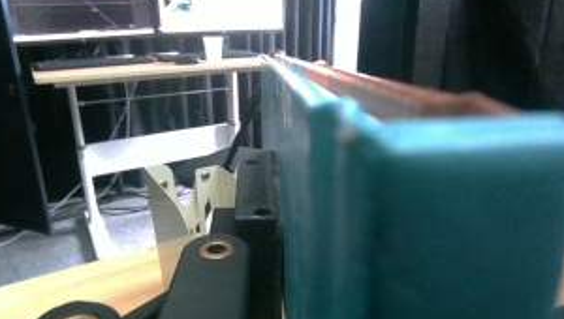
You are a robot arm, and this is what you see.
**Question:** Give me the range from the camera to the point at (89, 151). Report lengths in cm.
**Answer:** Approx. 176.9 cm

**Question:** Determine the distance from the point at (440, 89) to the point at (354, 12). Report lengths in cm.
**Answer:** Approx. 109.6 cm

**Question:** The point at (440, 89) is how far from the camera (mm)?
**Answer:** Approx. 1623 mm

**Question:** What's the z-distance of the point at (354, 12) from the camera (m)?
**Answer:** Approx. 2.513 m

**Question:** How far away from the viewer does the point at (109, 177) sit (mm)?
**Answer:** Approx. 2128 mm

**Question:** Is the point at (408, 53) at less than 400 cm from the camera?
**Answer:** Yes

